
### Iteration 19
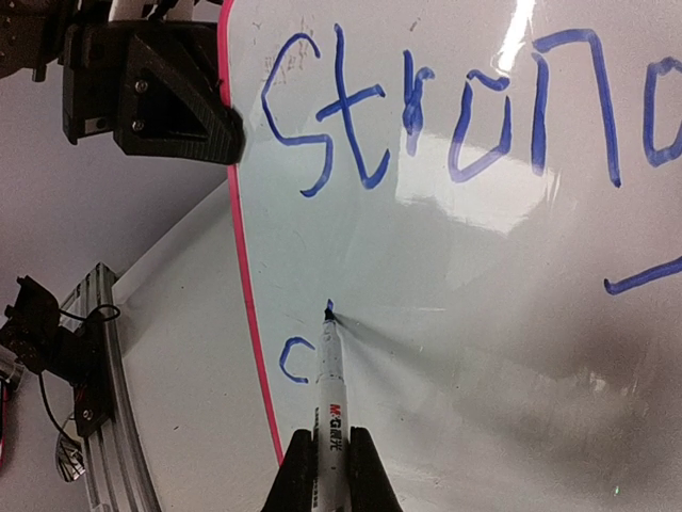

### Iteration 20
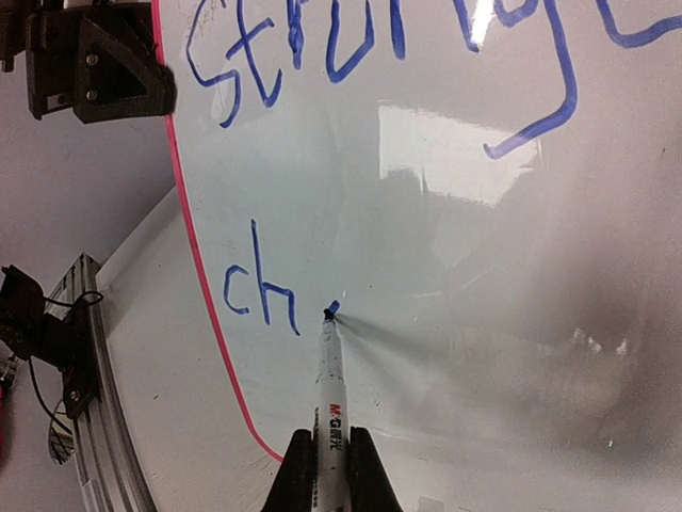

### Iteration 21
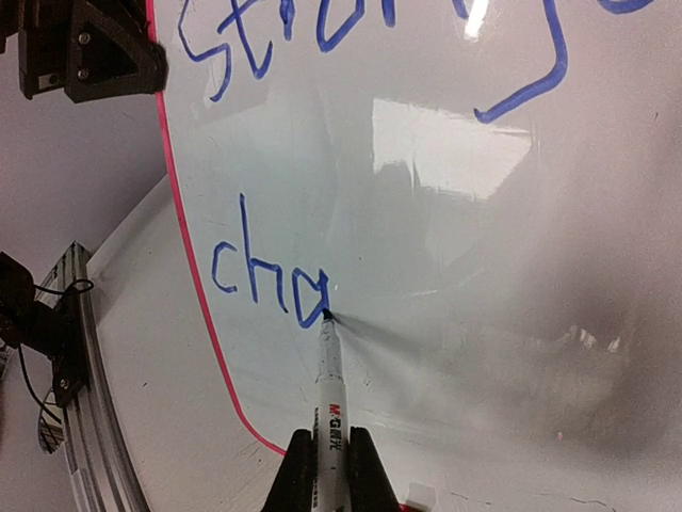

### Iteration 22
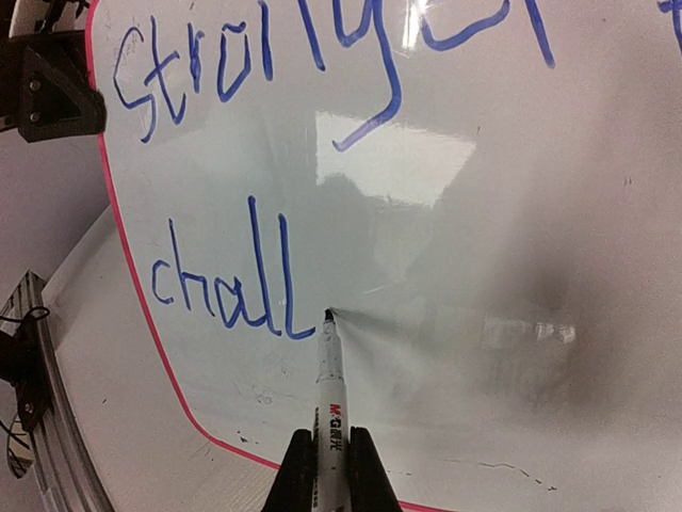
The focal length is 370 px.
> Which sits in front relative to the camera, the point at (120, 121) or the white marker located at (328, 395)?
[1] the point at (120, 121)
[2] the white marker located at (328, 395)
[2]
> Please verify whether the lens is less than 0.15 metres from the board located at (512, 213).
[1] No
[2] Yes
[2]
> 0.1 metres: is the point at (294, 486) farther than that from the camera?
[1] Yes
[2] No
[2]
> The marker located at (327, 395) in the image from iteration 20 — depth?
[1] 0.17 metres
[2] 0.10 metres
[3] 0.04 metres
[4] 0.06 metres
[2]
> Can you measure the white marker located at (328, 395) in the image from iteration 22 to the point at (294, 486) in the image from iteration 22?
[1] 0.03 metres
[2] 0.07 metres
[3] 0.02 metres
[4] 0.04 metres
[4]
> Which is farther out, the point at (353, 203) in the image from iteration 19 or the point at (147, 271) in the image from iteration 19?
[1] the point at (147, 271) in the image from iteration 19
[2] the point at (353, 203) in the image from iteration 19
[1]
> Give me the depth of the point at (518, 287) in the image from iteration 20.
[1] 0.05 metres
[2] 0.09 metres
[2]
